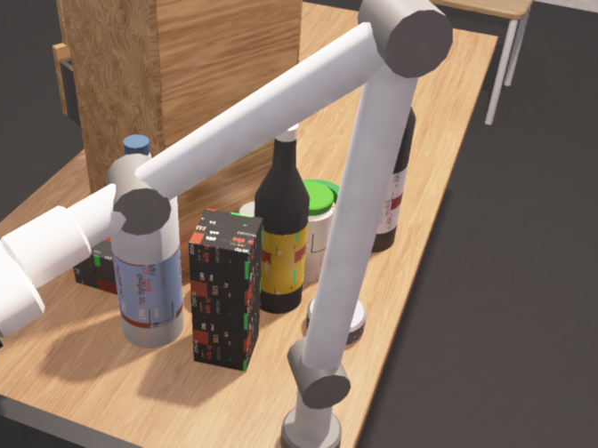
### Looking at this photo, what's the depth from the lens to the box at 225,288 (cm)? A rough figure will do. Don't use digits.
ninety centimetres

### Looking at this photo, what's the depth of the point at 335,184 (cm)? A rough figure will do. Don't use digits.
one hundred thirty-one centimetres

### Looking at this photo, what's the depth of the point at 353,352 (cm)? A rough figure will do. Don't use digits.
one hundred three centimetres

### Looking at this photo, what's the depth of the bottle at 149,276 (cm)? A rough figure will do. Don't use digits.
ninety-three centimetres

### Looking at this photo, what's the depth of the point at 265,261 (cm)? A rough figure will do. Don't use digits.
one hundred two centimetres

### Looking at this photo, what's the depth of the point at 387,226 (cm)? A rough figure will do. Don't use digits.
one hundred eighteen centimetres

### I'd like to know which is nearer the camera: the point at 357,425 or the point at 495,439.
the point at 357,425

